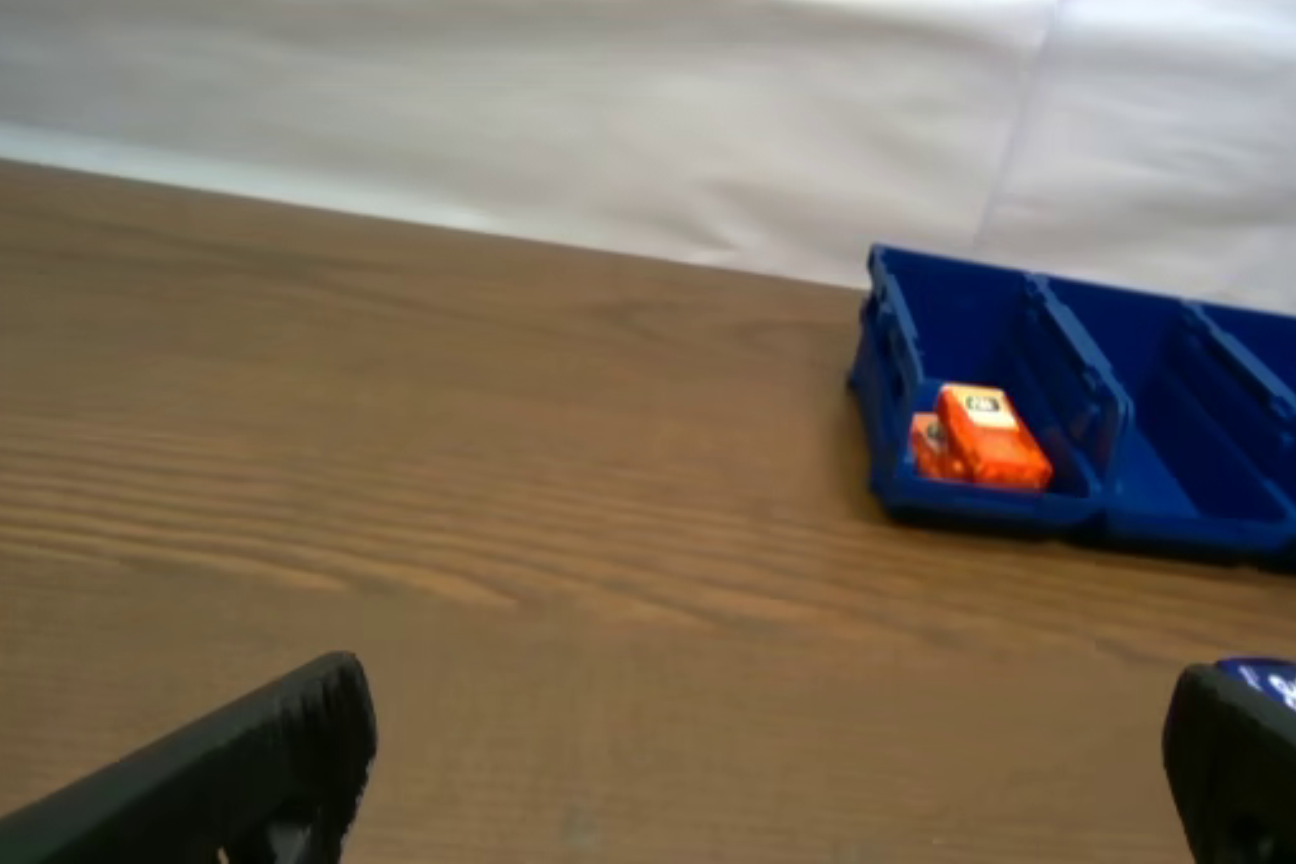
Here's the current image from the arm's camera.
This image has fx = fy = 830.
What's the camera's distance to the orange box at (x=987, y=435)? Estimated at 38.8 cm.
Could you tell me how long the orange box at (x=987, y=435) is in the real world? 6.2 cm, roughly.
